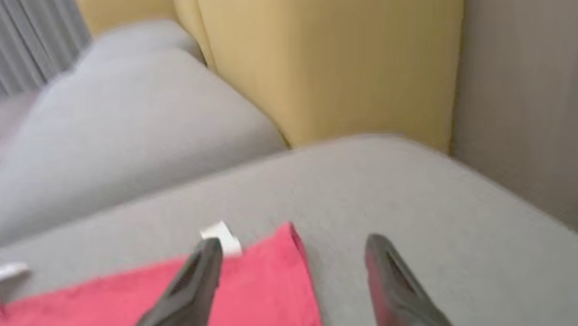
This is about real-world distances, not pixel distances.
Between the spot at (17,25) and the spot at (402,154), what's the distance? roughly 3625 millimetres
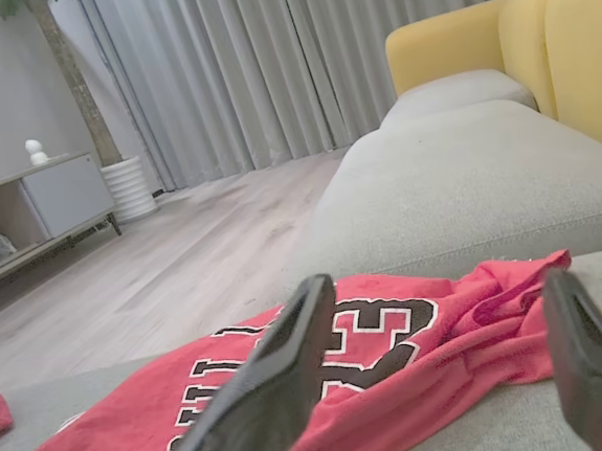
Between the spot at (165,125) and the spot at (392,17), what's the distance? roughly 1792 millimetres
